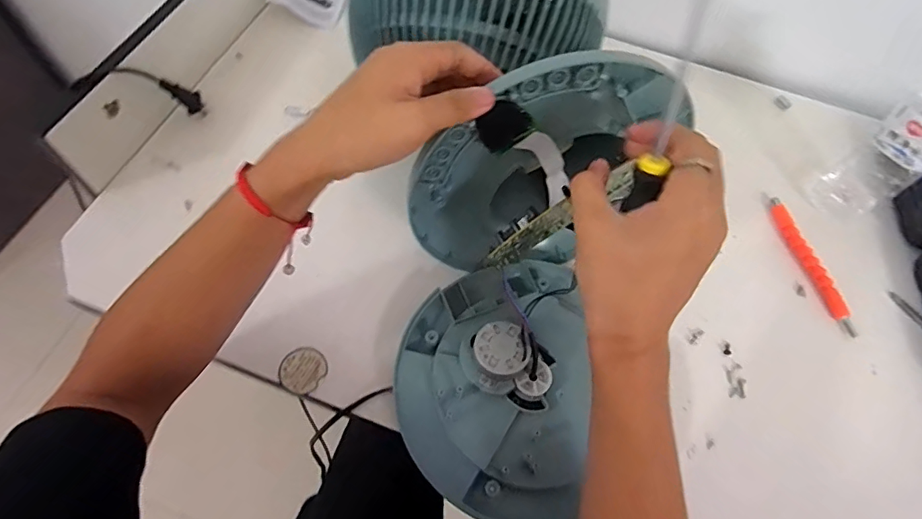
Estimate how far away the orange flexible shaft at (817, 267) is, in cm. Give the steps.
Endpoints: (768, 199), (856, 336)
Real span ≈ 17.8 cm
Apparent span = √((856 − 768)² + (336 − 199)²) = 163 px
Focal length ≈ 510 px
Depth = focal length × real span ÷ apparent span = 510 × 17.8 ÷ 163 = 55.7 cm
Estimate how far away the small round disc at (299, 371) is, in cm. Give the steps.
Endpoints: (277, 371), (328, 371)
Real span ≈ 4.7 cm
Apparent span = 328 − 277 = 51 px
Depth = focal length × real span ÷ apparent span = 510 × 4.7 ÷ 51 = 47.0 cm
